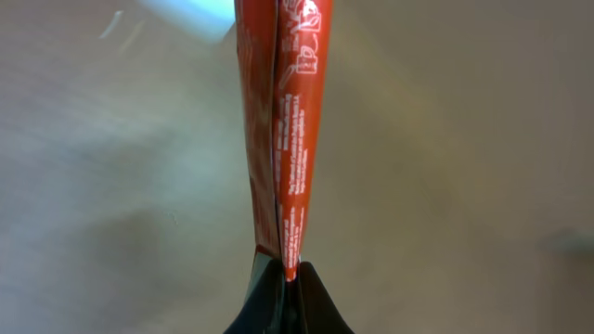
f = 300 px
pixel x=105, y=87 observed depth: 24.2 cm.
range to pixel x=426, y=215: 42.2 cm.
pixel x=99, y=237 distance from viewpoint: 23.6 cm.
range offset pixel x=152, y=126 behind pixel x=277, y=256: 17.1 cm.
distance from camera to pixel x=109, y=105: 24.3 cm.
